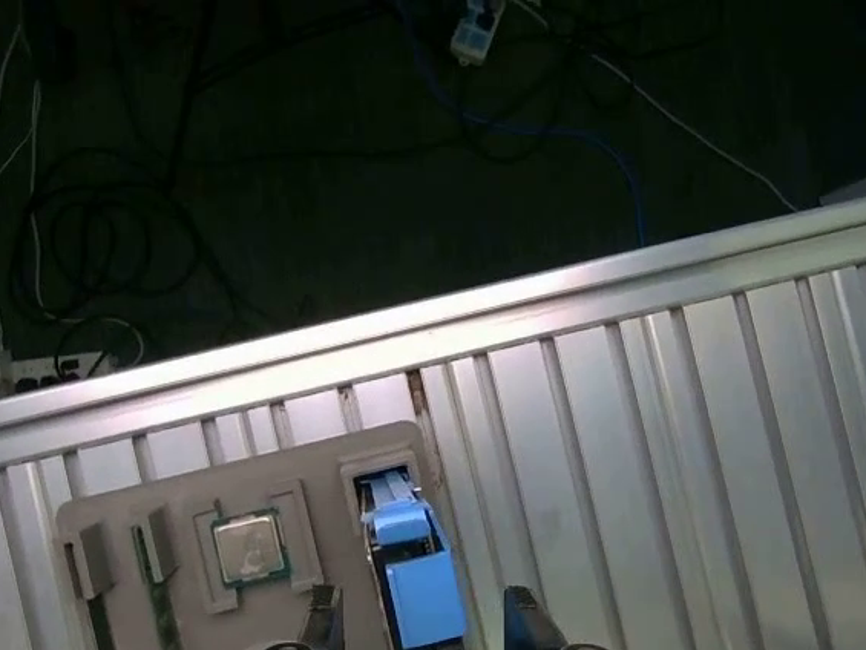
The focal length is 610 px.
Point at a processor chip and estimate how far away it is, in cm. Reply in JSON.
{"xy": [247, 540], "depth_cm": 32.1}
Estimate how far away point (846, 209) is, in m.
0.36
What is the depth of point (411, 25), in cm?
119.0
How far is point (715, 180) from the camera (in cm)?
122.0
